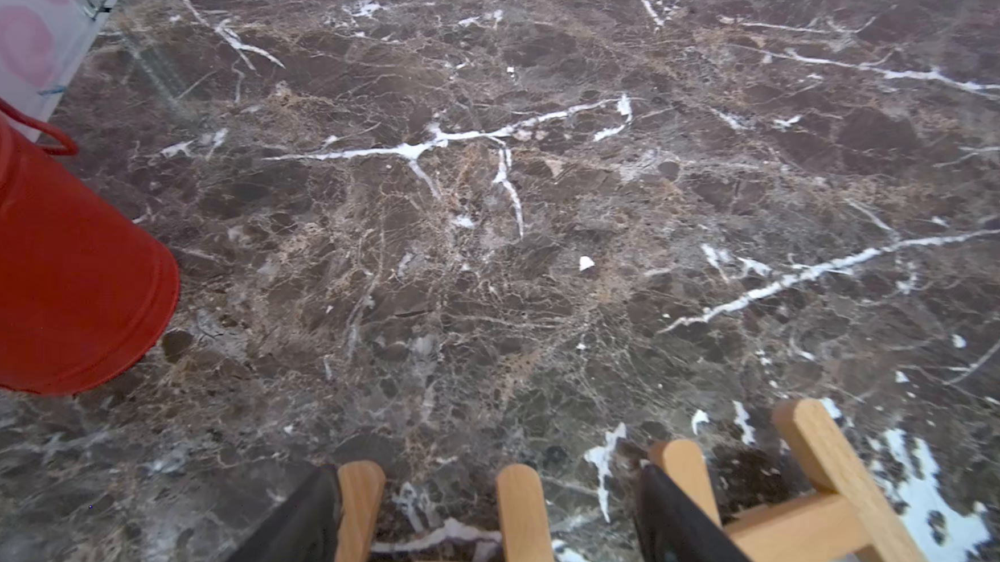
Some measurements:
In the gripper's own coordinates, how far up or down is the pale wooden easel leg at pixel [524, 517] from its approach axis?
Go 6.5 centimetres down.

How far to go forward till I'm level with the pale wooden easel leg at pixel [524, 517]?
Looks like 3.2 centimetres.

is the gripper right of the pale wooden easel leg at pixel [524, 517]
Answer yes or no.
no

